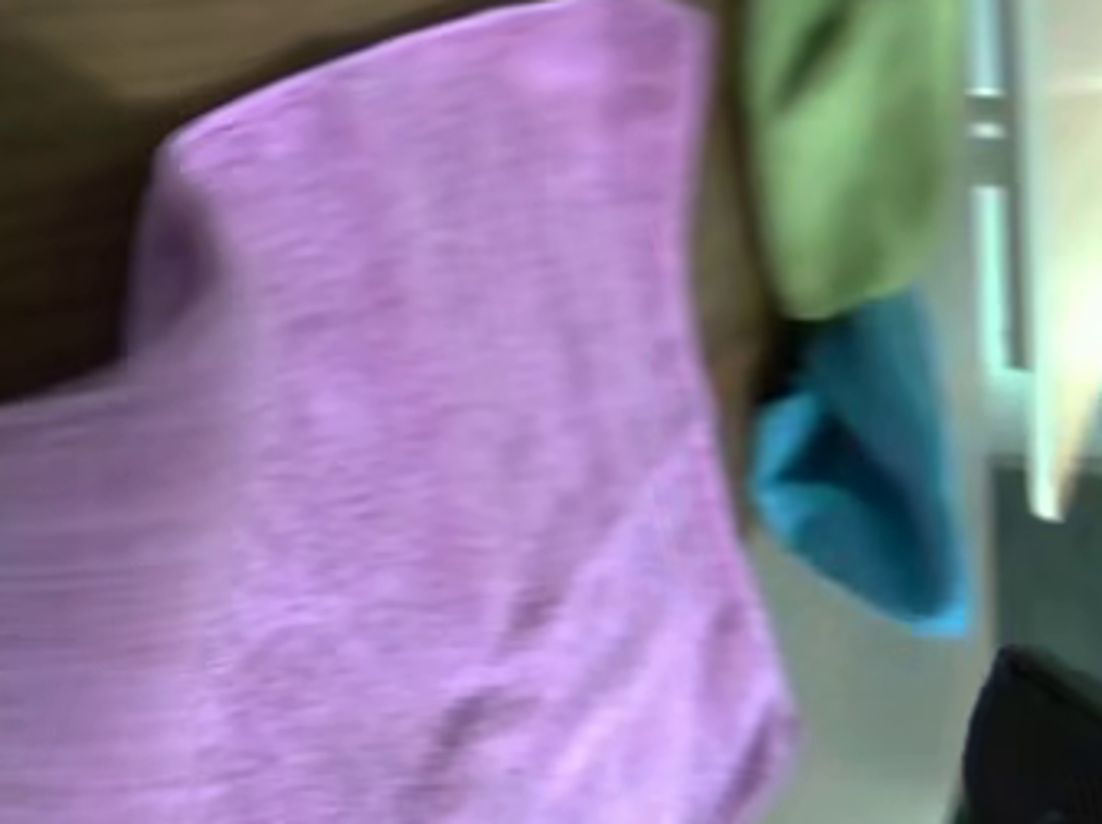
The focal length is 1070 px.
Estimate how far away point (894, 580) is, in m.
0.390
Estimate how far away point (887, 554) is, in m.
0.396
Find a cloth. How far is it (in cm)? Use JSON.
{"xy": [851, 459], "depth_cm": 41.6}
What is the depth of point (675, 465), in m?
0.336
